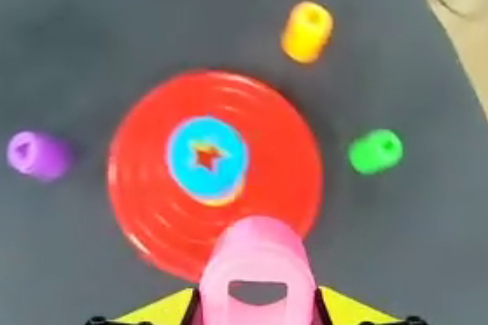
Operator: Does the yellow cylinder at pixel (308, 30) span more than 0.7 in in width?
A. Yes
B. No
Robot: A
Operator: Going by the picture alone, is the yellow cylinder at pixel (308, 30) up or down from the purple cylinder at pixel (35, 154)? Choose one.
A. up
B. down
Robot: A
Operator: In the wrist camera image, does the purple cylinder at pixel (35, 154) need to be moved right or left to be at the pink cylinder at pixel (238, 324)?
A. left
B. right
Robot: B
Operator: Seen from the wrist camera, is moving the purple cylinder at pixel (35, 154) toward the green cylinder at pixel (378, 149) a move to the right or to the left?
A. right
B. left
Robot: A
Operator: which direction in depth does the pink cylinder at pixel (238, 324) travel to get to the green cylinder at pixel (378, 149): farther from the camera or closer to it?
A. farther
B. closer
Robot: A
Operator: Compared with the yellow cylinder at pixel (308, 30), is the purple cylinder at pixel (35, 154) on the right or the left in the picture?
A. left
B. right
Robot: A
Operator: For reaching the green cylinder at pixel (378, 149), does the yellow cylinder at pixel (308, 30) go up or down in the picture?
A. down
B. up
Robot: A
Operator: If the robot picked up the pink cylinder at pixel (238, 324), which way would it have to carry it in the image to reach the purple cylinder at pixel (35, 154), down or up?
A. down
B. up
Robot: B
